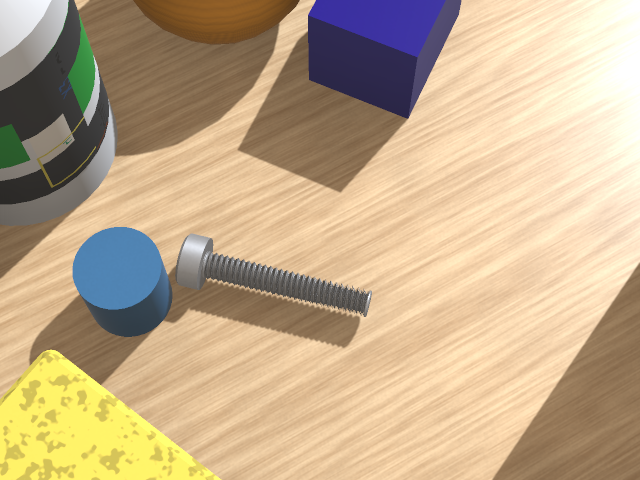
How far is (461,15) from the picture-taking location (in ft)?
1.14

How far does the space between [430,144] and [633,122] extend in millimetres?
63

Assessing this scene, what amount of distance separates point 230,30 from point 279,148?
39 millimetres

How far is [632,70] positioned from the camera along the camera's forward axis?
13.34 inches

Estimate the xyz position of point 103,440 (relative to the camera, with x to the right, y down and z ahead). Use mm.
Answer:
(-51, 48, 255)

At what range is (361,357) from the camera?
30.2 centimetres

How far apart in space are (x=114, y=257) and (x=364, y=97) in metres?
0.10

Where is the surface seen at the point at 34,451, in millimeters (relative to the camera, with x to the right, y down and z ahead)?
(-68, 50, 254)

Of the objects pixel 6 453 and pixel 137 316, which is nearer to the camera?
pixel 6 453

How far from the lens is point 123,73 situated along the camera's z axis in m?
0.34

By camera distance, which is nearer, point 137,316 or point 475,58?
point 137,316

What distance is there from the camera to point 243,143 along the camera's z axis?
328mm

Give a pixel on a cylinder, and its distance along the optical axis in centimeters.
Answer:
(123, 281), 28.6 centimeters

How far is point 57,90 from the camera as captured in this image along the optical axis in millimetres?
271

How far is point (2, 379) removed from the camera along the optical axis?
11.78 inches

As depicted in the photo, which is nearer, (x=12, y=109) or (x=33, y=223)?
(x=12, y=109)

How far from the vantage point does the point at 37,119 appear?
27.3 cm

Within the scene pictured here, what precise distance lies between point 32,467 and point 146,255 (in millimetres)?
65
